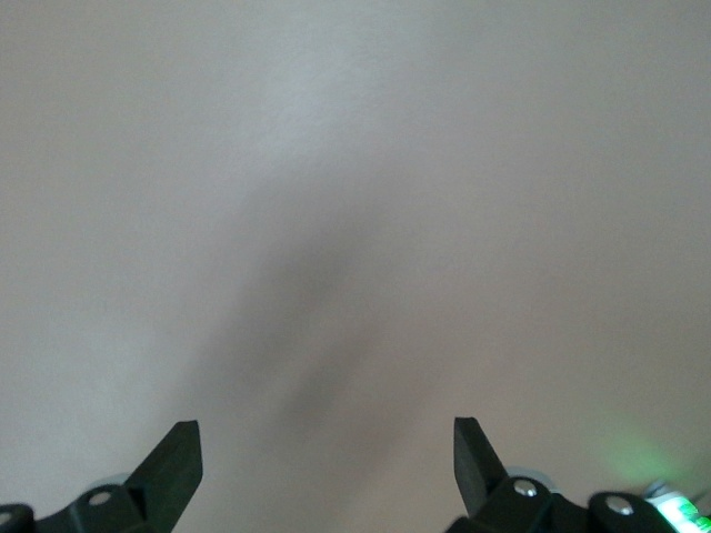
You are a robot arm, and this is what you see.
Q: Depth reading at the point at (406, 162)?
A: Roughly 43.8 cm.
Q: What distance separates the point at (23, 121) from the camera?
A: I'd estimate 38.1 cm.
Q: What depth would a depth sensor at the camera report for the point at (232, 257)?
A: Estimated at 43.5 cm.
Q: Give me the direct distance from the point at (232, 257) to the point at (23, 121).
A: Roughly 21.6 cm.
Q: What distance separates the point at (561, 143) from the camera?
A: Roughly 45.6 cm from the viewpoint.
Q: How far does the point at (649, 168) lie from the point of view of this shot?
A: Depth: 47.6 cm.
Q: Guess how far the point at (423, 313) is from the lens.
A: Roughly 48.1 cm.
